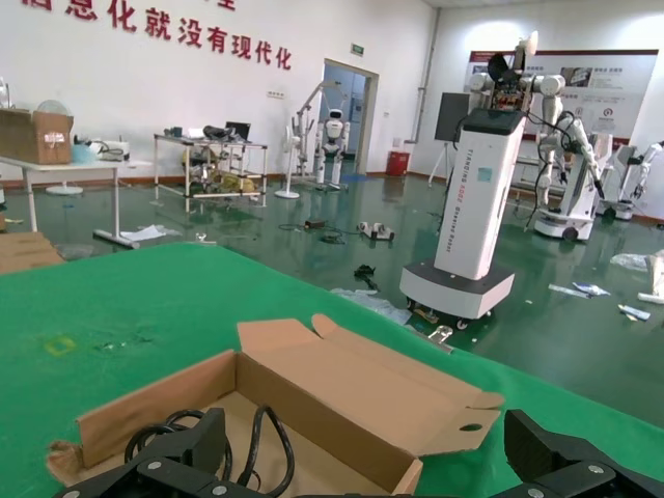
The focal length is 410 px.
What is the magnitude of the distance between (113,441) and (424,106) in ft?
25.27

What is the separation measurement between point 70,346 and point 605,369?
248.6cm

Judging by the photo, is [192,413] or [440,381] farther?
[440,381]

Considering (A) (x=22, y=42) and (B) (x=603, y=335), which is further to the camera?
(A) (x=22, y=42)

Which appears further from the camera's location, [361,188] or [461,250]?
[361,188]

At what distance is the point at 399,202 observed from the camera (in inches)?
234.22

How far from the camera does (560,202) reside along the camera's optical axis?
15.692ft

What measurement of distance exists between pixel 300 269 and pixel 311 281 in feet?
0.79

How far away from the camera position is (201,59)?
4.98 meters

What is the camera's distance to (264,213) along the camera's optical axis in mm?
4676

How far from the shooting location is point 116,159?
2765mm

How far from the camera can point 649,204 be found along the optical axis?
5.53 metres

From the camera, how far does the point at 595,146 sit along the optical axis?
15.298 feet

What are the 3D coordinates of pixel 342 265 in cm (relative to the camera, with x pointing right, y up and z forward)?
(7.0, -11.1, 332.4)

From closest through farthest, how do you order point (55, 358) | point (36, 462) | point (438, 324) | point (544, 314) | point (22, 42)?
point (36, 462), point (55, 358), point (438, 324), point (544, 314), point (22, 42)

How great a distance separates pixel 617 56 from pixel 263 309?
22.659 ft

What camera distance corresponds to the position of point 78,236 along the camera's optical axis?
3244mm

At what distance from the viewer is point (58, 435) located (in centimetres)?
39.4

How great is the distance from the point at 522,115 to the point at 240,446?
7.734ft

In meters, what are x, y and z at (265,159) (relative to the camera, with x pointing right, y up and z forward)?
(-0.902, 1.201, 5.299)

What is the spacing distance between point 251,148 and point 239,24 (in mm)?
1557

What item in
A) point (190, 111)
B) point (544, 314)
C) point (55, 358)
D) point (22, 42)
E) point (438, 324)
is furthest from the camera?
point (190, 111)

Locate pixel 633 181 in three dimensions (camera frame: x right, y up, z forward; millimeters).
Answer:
(4163, 980, 5594)
